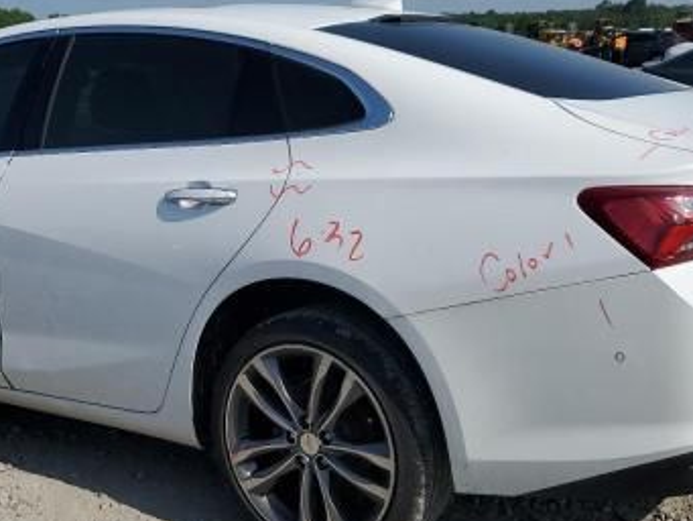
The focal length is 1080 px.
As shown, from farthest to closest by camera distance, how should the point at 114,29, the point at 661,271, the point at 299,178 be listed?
the point at 114,29
the point at 299,178
the point at 661,271

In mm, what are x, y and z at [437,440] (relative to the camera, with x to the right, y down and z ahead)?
(236, 466, 2787)

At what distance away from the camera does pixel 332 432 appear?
295 cm

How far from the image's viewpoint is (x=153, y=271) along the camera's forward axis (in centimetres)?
316

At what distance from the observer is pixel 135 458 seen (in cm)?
386

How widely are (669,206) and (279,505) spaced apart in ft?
4.56

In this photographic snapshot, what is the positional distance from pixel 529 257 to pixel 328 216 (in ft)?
1.85

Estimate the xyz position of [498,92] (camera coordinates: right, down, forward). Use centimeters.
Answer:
(40, -44, 289)

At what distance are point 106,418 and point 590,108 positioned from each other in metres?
1.79

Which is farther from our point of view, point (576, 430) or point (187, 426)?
point (187, 426)

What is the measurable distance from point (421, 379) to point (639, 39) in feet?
89.0

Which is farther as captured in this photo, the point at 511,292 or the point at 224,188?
the point at 224,188

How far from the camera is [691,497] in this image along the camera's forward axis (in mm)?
3367

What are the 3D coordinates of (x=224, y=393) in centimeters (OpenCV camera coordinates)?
(-35, 39, 310)

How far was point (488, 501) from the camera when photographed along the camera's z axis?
340cm

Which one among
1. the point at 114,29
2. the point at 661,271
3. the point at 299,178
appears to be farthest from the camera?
the point at 114,29

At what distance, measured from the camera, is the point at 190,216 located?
3108mm

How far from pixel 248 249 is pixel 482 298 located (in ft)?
2.30

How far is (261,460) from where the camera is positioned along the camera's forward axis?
123 inches

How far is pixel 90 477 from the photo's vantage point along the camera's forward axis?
3704 millimetres

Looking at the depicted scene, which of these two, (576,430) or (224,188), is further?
(224,188)

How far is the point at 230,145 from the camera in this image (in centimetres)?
315

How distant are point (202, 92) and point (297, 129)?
1.33ft
